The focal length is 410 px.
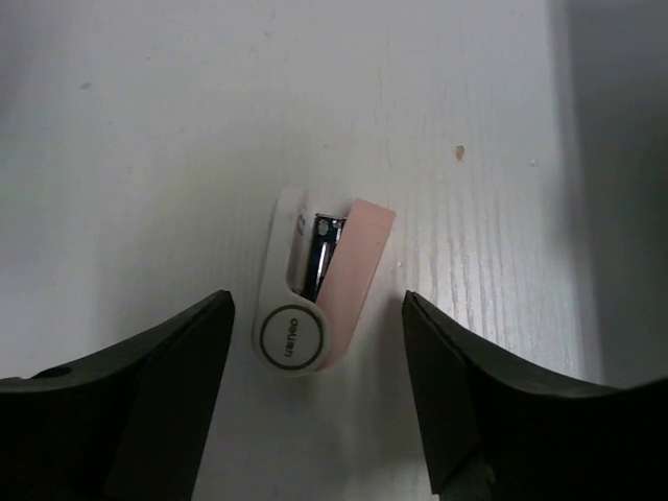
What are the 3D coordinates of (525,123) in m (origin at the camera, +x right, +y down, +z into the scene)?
(0.078, -0.054, 0.165)

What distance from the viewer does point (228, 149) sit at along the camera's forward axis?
6.74 inches

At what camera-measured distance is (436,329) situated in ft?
0.347

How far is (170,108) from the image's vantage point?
175 millimetres

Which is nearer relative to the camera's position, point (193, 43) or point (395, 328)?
point (395, 328)

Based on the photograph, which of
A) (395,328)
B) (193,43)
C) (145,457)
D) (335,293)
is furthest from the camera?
(193,43)

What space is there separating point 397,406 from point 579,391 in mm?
100

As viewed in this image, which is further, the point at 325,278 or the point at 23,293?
the point at 23,293

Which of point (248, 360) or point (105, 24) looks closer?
point (248, 360)

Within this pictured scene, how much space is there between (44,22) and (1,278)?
117 millimetres

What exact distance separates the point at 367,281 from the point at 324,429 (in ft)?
0.200

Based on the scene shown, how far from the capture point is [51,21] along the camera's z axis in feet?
0.605

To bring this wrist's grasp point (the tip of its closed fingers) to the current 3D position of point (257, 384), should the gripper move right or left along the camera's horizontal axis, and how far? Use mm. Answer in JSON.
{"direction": "left", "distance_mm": 23}

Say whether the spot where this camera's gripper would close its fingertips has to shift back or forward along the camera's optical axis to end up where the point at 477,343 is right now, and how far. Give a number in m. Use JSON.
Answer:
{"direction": "back", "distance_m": 0.053}

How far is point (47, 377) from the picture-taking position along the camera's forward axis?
71 mm

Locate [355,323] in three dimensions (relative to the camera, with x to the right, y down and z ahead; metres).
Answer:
(0.007, 0.022, 0.136)

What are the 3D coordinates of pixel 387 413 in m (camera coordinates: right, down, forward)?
(0.020, 0.059, 0.153)

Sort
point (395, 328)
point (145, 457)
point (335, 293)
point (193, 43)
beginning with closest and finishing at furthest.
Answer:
point (145, 457)
point (335, 293)
point (395, 328)
point (193, 43)

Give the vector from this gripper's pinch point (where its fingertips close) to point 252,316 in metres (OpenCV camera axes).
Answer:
(-0.026, 0.007, 0.011)

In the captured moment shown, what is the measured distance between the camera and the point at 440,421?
0.320 feet

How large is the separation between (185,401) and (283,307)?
4.3 cm

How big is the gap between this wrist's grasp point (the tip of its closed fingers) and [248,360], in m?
0.037

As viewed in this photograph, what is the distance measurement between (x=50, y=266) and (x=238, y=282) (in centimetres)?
8.0

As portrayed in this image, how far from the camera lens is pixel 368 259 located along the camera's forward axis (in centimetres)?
13.8

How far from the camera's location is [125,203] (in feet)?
0.559

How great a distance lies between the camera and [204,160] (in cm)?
17.1

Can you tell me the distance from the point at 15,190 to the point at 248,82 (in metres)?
0.111
